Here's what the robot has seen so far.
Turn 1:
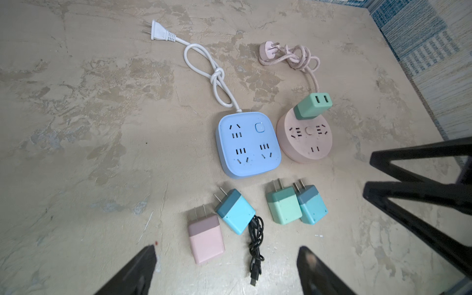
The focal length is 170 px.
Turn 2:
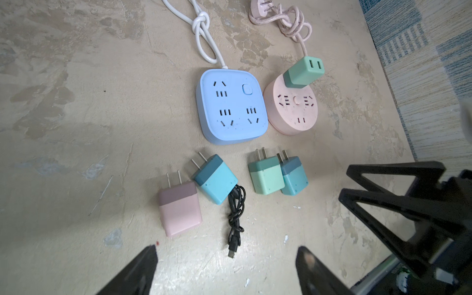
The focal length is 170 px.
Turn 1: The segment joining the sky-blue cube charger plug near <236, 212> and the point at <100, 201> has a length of 0.181m.
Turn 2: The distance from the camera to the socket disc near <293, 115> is 0.273m.
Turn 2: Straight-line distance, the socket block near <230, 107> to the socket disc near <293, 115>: 0.115m.
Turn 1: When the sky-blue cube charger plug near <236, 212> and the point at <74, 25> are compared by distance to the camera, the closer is the sky-blue cube charger plug near <236, 212>.
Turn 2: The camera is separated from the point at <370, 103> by 0.444m.
